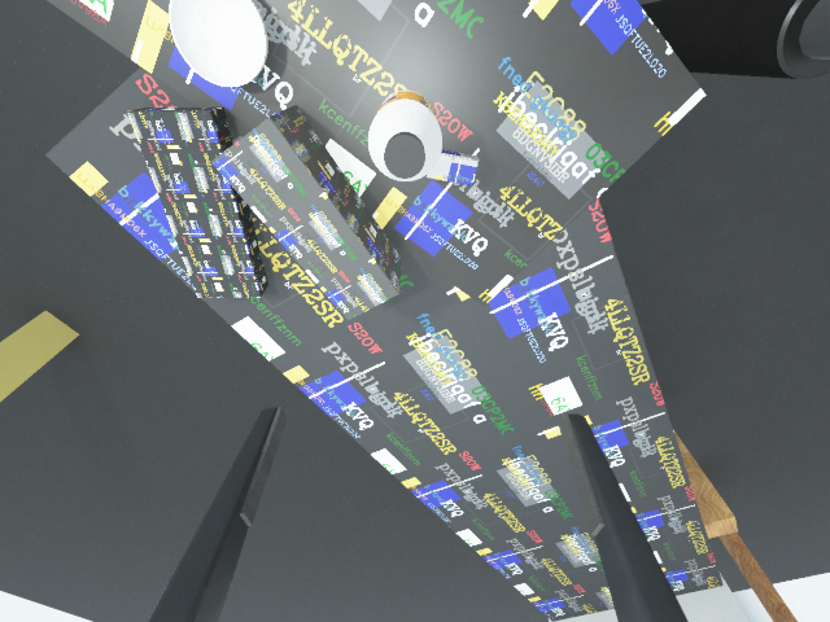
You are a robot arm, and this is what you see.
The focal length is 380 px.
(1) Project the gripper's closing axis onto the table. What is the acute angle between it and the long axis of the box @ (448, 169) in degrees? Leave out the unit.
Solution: 10
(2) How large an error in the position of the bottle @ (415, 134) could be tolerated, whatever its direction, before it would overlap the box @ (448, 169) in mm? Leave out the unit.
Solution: 6
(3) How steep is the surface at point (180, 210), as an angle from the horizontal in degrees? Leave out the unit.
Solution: 0
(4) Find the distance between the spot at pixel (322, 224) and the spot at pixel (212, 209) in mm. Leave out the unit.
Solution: 148
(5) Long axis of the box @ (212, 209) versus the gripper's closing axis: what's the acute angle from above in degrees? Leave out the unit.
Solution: 90
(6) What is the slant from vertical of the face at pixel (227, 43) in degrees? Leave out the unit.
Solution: 90
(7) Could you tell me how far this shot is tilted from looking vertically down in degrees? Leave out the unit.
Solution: 34
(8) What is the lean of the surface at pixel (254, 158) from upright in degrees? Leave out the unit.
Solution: 90
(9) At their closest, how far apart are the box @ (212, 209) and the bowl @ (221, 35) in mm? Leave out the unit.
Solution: 25
